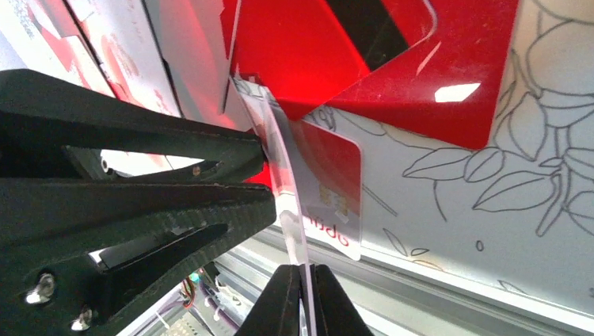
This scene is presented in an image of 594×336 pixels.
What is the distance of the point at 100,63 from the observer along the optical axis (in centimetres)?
20.0

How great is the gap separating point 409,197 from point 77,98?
0.315 feet

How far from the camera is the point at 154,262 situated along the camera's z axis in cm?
10.6

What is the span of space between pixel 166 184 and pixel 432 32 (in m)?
0.070

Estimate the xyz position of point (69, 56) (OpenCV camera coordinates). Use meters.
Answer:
(-0.169, -0.083, 0.251)

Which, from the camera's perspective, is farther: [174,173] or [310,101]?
[174,173]

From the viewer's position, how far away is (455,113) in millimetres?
61

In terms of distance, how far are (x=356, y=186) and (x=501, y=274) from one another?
1.57 inches

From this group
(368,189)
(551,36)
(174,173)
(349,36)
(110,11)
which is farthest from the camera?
(110,11)

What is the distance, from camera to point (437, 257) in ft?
0.287

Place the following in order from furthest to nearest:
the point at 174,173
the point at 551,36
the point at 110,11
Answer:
the point at 110,11 > the point at 174,173 > the point at 551,36

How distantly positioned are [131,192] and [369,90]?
6.1cm

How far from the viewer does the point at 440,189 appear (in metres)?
0.074

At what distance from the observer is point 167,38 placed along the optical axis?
12.3cm

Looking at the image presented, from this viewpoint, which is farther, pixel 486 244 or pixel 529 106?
pixel 486 244

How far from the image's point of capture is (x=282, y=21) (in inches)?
3.06

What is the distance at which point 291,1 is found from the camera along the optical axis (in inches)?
2.85

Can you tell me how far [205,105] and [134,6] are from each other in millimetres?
44

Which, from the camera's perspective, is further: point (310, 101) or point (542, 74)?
point (310, 101)

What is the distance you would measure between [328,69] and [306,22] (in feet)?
0.036

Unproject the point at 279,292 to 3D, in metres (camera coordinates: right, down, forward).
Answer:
(-0.004, 0.027, 0.075)

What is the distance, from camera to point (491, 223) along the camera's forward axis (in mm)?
69

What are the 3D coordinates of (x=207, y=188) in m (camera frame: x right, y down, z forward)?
(-0.024, 0.005, 0.093)
